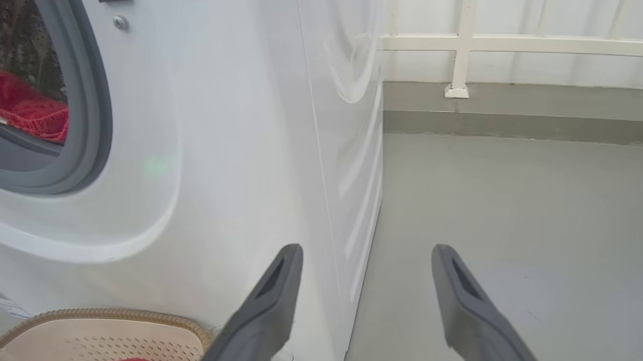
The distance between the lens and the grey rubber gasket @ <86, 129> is 0.257 m.
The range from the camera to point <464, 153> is 0.767 m.
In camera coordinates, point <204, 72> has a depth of 0.185 m.
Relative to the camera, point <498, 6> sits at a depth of 0.752 m.
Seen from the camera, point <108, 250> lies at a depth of 0.343 m.
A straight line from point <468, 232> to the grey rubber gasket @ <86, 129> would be 0.555 m long.
